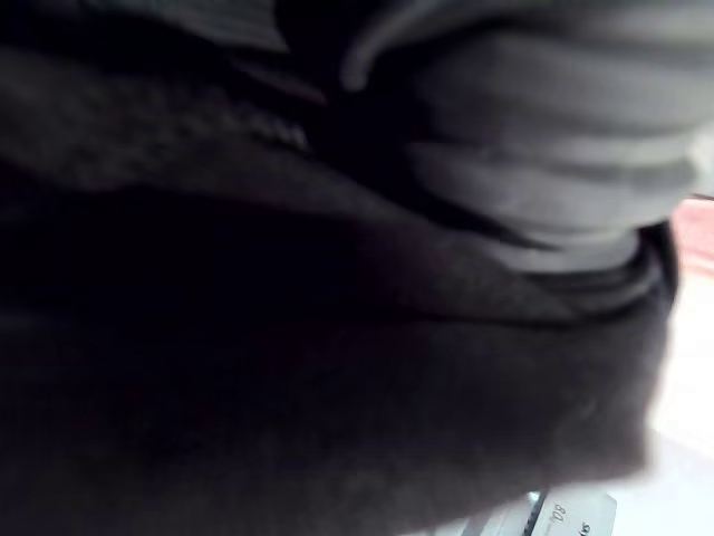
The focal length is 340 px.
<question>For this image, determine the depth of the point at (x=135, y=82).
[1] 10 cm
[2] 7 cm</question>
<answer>[2]</answer>
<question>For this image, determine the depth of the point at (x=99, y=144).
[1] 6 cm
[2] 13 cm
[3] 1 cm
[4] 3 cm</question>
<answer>[1]</answer>
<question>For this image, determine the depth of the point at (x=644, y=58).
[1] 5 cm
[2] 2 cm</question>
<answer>[1]</answer>
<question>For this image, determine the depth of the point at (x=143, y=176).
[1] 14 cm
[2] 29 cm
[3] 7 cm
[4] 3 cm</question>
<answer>[3]</answer>
